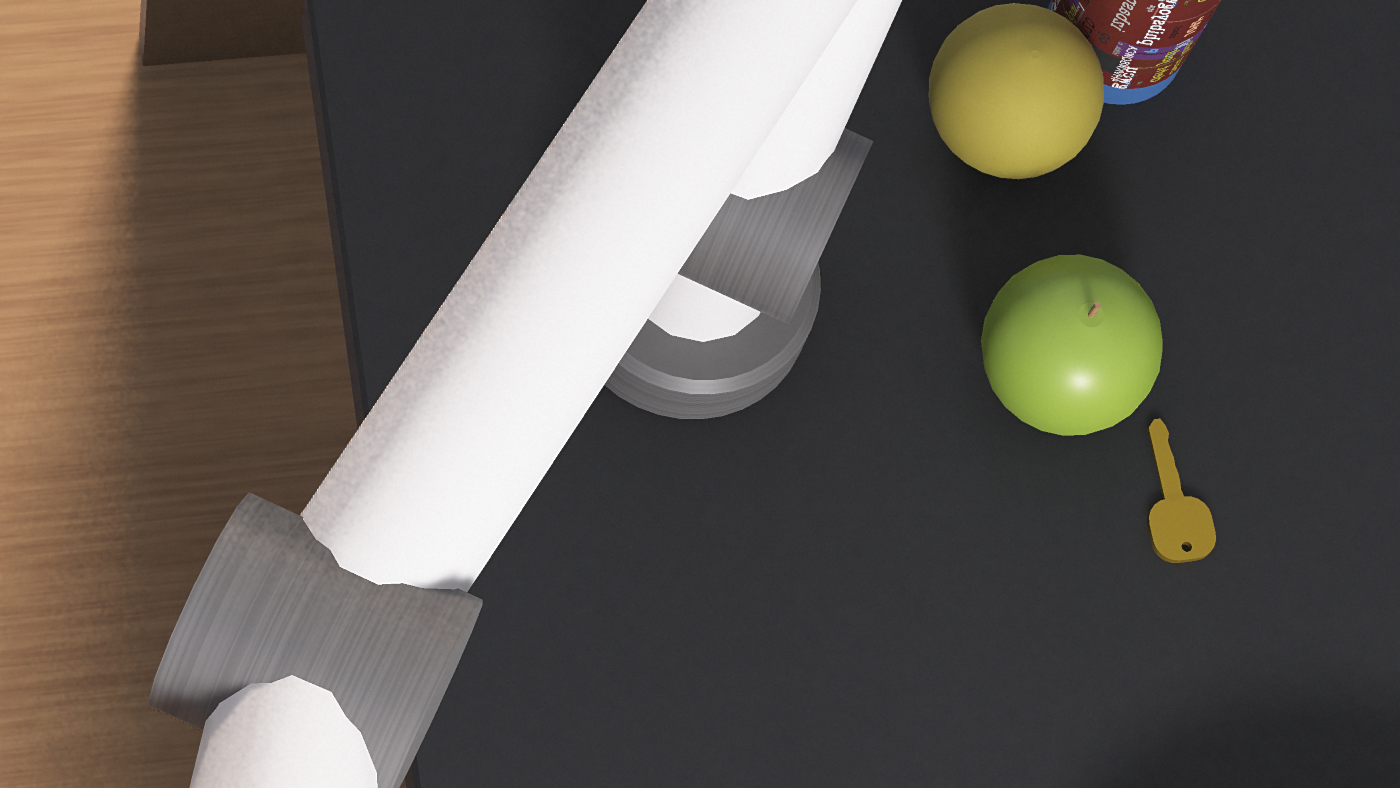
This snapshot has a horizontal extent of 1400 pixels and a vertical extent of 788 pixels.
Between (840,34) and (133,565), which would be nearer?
(840,34)

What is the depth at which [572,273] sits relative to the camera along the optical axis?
1263 millimetres

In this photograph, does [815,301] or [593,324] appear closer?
[593,324]

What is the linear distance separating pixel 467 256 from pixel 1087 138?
0.783ft

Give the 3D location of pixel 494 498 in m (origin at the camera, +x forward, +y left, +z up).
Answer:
(1.255, 0.061, -0.031)

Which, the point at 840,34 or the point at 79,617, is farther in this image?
the point at 79,617

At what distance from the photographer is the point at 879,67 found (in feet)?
5.383

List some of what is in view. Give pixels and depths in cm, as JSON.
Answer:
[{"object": "key", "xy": [1176, 509], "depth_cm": 159.1}]

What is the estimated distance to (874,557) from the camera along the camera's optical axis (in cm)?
157.0

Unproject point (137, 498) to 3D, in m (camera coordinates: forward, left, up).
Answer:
(2.315, 0.308, -0.057)

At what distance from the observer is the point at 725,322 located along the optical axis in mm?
1539

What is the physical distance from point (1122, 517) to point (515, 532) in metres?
0.230

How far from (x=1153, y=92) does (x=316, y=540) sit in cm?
52.3

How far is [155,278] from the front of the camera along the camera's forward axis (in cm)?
236.1

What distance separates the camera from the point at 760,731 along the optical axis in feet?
5.054

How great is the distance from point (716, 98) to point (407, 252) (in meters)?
0.327

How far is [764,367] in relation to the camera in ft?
5.096

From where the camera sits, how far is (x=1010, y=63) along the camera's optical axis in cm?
157.6
